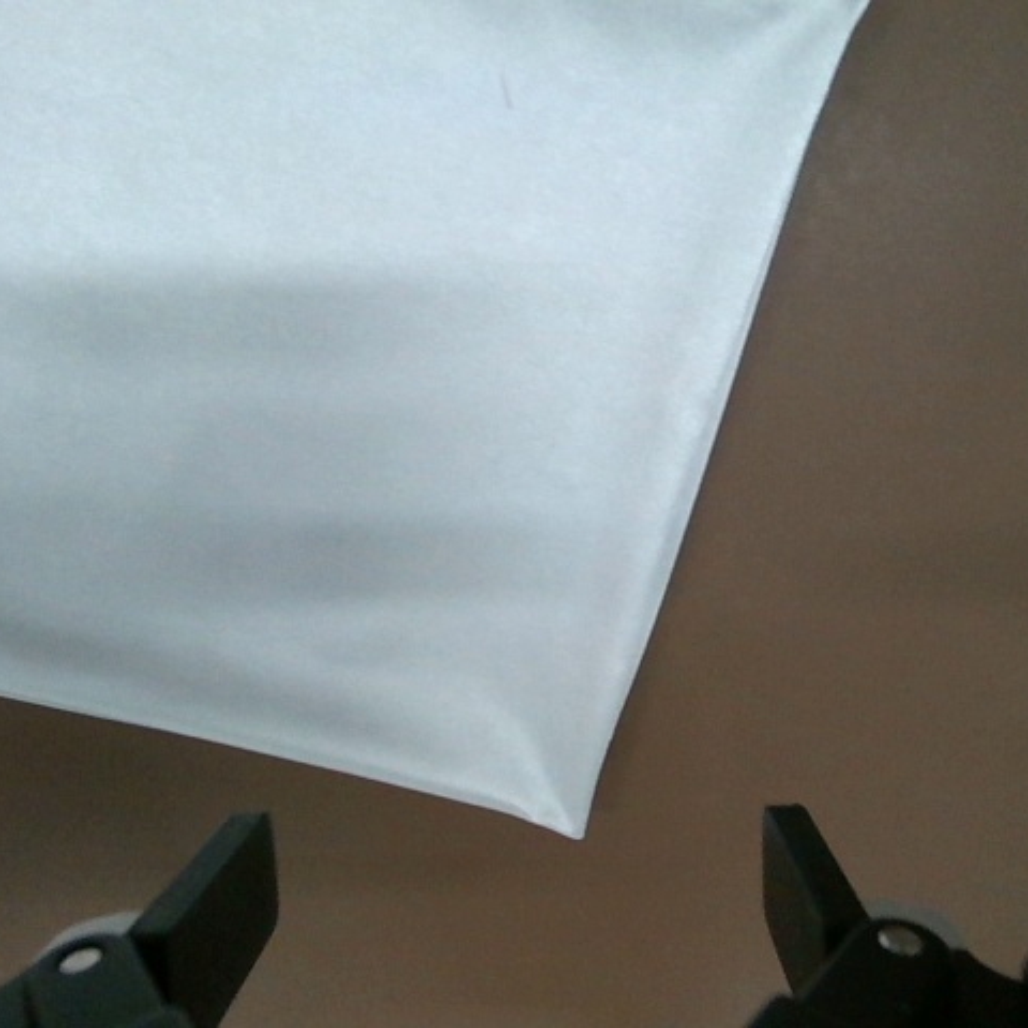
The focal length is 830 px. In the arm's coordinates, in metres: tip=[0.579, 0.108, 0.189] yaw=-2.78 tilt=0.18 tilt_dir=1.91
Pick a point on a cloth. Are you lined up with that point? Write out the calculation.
Cloth: pixel (318, 326)
Going straight down, the gripper lands at: (546, 529)
Offset right in the picture ≈ -0.086 m
Offset up in the picture ≈ 0.083 m
Picture right, in the arm's axes = (cos(yaw), sin(yaw)) = (cos(-2.78), sin(-2.78)) = (-0.935, -0.354)
Picture up, in the arm's axes = (-sin(yaw), cos(yaw)) = (0.354, -0.935)
Move = offset right × picture right + offset up × picture up = -0.086 × (-0.935, -0.354) + 0.083 × (0.354, -0.935) = (0.110, -0.047) m
New position = tip + move = (0.579, 0.108) + (0.110, -0.047) = (0.689, 0.061) m
Distance to move = √(0.110² + (-0.047)²) = 0.120 m
Lined up (within 0.02 m)? 0.120 ≥ 0.02, so no
